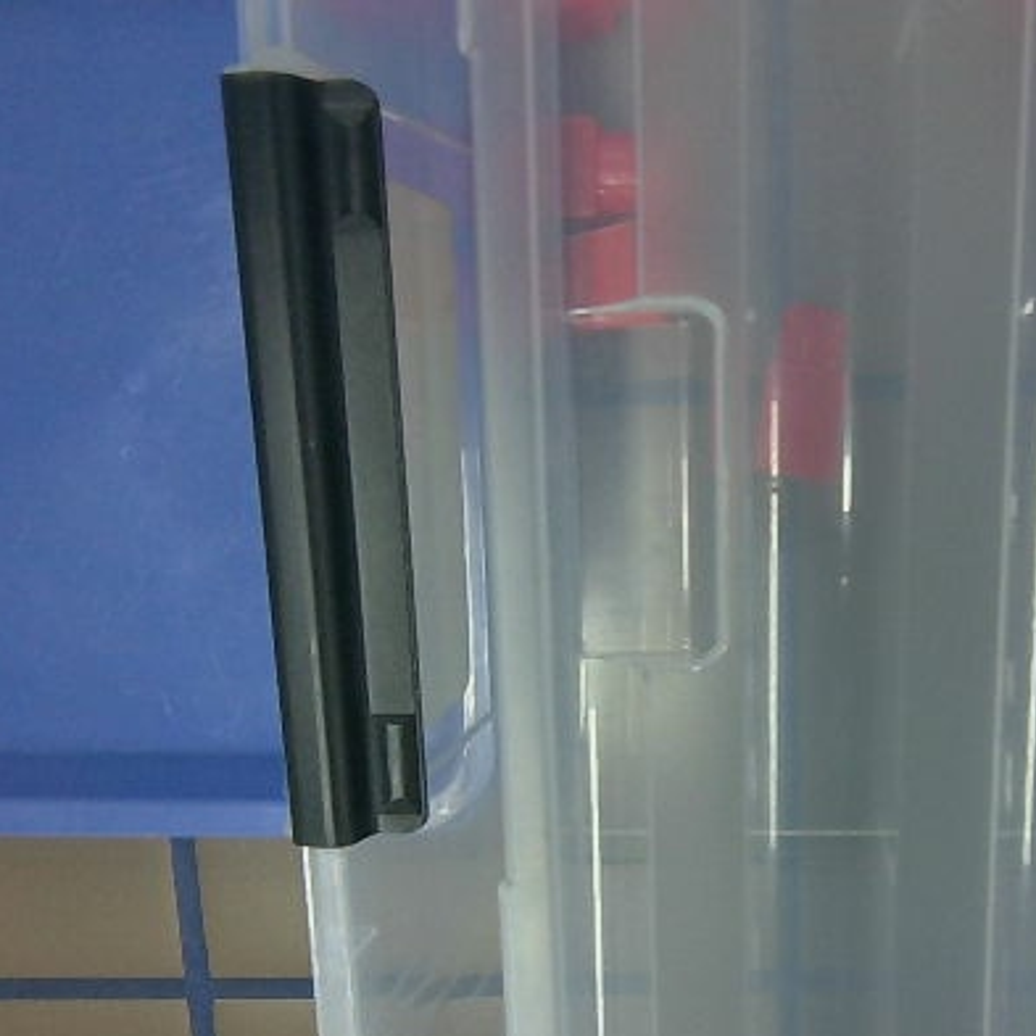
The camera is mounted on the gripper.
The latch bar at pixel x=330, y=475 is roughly 0.03 m across.
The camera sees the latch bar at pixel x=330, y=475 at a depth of 0.28 m.
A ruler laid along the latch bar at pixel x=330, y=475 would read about 0.18 m.
